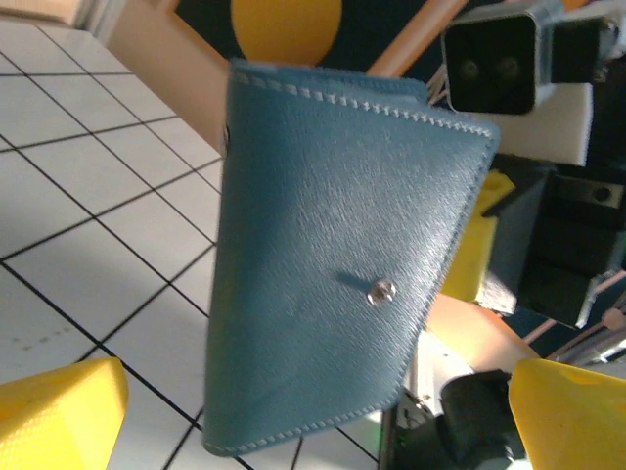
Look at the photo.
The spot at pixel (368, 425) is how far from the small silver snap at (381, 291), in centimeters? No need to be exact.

41

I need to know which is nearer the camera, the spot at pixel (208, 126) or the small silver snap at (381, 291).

small silver snap at (381, 291)

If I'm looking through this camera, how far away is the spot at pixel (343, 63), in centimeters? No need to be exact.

61

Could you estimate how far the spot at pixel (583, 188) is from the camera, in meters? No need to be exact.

0.16

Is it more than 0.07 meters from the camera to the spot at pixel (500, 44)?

yes

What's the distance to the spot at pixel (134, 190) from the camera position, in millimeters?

453

